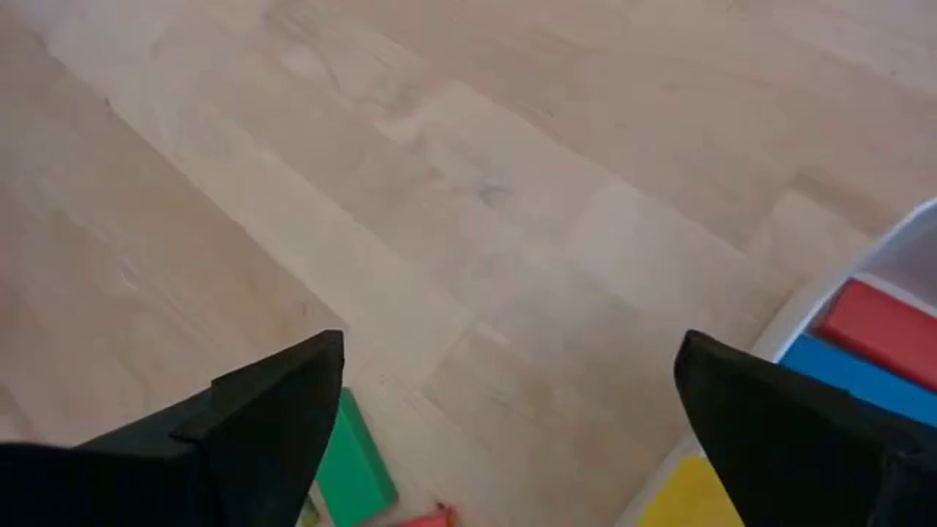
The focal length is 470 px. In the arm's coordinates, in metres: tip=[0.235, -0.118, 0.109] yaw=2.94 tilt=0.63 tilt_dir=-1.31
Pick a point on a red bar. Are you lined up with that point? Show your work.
Red bar: pixel (880, 328)
Where the gripper would land if it went straight down: (572, 353)
Offset right in the image ≈ 0.114 m
Offset up in the image ≈ 0.009 m
Image right, in the arm's axes = (cos(yaw), sin(yaw)) = (cos(2.94), sin(2.94)) = (-0.980, 0.200)
Image up, in the arm's axes = (-sin(yaw), cos(yaw)) = (-0.200, -0.980)
Move = offset right × image right + offset up × image up = 0.114 × (-0.980, 0.200) + 0.009 × (-0.200, -0.980) = (-0.114, 0.014) m
New position = tip + move = (0.235, -0.118) + (-0.114, 0.014) = (0.121, -0.104) m
Distance to move = √((-0.114)² + 0.014²) = 0.115 m
Lined up (within 0.02 m)? 0.115 ≥ 0.02, so no
